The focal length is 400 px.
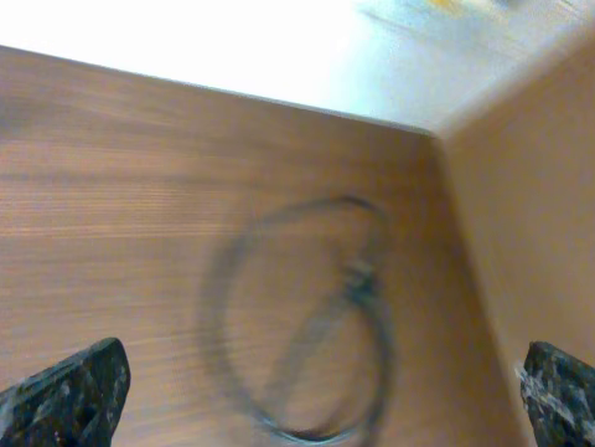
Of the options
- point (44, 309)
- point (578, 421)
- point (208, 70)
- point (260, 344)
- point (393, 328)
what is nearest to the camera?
point (578, 421)

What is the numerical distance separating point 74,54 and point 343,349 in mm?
322

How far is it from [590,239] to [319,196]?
272 mm

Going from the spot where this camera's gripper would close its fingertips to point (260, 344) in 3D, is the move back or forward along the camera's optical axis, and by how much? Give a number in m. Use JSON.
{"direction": "forward", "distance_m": 0.222}

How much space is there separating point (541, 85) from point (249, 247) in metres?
0.356

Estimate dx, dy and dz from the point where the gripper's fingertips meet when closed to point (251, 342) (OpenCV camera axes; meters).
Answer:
(-0.042, 0.057, 0.219)

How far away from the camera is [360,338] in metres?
0.364

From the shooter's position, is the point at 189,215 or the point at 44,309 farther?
the point at 189,215

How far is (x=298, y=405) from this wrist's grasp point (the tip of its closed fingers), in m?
0.244

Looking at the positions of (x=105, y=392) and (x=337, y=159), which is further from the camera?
(x=337, y=159)

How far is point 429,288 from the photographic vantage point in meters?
0.429

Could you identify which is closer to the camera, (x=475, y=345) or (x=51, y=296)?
(x=51, y=296)

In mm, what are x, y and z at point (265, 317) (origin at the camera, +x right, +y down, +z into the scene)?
(-25, 75, 326)

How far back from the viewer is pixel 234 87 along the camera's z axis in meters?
0.389

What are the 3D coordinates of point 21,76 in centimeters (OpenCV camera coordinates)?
(-19.8, -10.6, 30.2)

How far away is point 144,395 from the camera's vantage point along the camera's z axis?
267 mm

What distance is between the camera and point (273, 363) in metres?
0.316

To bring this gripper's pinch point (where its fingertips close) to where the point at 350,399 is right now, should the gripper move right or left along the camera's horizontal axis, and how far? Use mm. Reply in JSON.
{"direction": "right", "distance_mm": 38}

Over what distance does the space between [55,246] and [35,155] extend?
0.066 m

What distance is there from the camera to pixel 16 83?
29.9cm

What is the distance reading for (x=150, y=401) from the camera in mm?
267

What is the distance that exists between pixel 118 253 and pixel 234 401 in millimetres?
133

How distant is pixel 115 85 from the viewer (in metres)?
0.335

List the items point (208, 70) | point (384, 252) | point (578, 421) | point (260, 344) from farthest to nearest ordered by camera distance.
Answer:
point (384, 252), point (208, 70), point (260, 344), point (578, 421)

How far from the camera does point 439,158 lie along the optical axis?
52.4 cm

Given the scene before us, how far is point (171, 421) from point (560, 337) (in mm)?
379

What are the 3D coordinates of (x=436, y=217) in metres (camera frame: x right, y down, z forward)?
(0.170, -0.007, 0.478)
